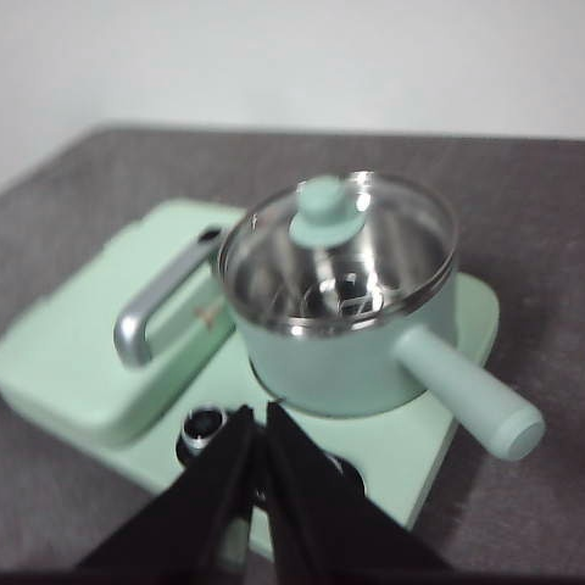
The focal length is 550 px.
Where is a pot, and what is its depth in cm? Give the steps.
Location: (335, 273)
Endpoints: (321, 415), (378, 173)
Size in pixels = sqrt((378 - 321)^2 + (415 - 173)^2) = 249 px
Physical size: about 17.7 cm
Distance = focal length * physical size / size in pixels = 550 * 17.7 / 249 = 39.1 cm
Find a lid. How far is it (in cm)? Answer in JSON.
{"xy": [360, 255], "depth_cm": 40.9}
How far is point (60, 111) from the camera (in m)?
1.073
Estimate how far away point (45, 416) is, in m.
0.424
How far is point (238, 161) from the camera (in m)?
0.805
